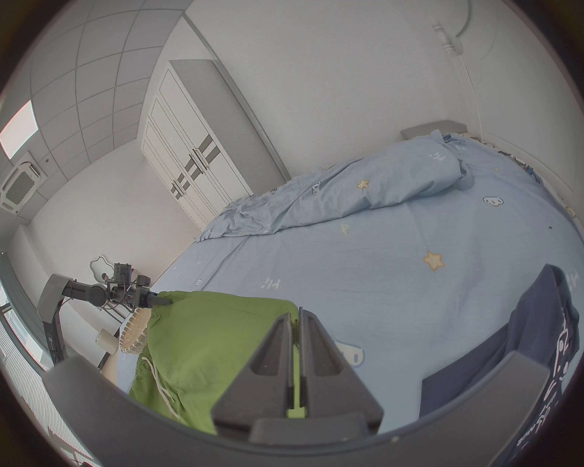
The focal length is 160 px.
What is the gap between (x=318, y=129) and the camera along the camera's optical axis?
1196 mm

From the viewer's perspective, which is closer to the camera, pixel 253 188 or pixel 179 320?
pixel 179 320

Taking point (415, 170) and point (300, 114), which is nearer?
point (415, 170)

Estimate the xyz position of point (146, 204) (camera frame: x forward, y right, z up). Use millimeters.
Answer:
(1966, -2334, 480)

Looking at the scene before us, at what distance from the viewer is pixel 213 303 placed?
11.64 inches

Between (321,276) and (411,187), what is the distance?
1.009ft

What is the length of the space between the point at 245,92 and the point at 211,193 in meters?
1.097

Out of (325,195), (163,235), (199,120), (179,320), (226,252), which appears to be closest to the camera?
(179,320)

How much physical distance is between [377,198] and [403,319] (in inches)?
11.82

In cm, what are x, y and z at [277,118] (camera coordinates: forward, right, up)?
(126.8, -12.0, 107.6)

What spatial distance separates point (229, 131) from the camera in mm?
1168

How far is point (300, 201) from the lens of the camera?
0.548m

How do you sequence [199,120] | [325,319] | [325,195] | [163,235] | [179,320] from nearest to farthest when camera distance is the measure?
[325,319]
[179,320]
[325,195]
[199,120]
[163,235]

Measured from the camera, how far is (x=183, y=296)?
353 millimetres

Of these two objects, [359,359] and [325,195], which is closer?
[359,359]

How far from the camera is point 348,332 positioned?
196mm

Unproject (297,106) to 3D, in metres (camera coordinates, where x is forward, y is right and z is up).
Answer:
(1.131, 0.058, 1.096)

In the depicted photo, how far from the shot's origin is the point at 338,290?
0.262 m

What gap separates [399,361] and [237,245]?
0.656 meters

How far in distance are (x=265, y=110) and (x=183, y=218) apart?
2.039m

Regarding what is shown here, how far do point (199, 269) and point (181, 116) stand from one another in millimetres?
1385

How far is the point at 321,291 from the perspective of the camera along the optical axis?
0.279 m

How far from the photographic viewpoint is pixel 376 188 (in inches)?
14.68
